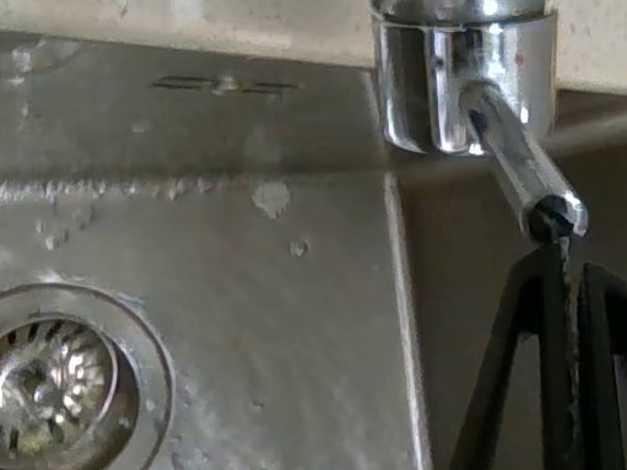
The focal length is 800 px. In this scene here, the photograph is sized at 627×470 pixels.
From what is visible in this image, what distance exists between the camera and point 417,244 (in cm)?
56.4

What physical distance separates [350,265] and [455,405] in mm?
123

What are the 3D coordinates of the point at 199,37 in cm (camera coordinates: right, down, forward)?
(-3.0, -5.6, 24.6)

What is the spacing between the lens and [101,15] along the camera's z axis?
0.228 meters

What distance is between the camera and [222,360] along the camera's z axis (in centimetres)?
47.8

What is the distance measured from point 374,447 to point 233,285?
0.149m

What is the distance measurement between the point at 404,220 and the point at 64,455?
0.268 m

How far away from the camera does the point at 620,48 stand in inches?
15.08

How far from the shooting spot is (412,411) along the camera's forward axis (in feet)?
1.836

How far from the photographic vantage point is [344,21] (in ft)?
0.921

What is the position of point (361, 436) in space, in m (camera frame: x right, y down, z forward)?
(0.033, 0.134, 0.529)

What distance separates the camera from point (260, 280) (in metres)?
0.502

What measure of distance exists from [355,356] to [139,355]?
14.6cm

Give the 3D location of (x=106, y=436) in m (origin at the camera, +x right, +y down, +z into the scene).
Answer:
(-0.104, 0.105, 0.436)

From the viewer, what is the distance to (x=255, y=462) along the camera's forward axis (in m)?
0.480

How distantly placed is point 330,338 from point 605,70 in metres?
0.247

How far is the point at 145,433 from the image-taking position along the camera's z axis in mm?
444
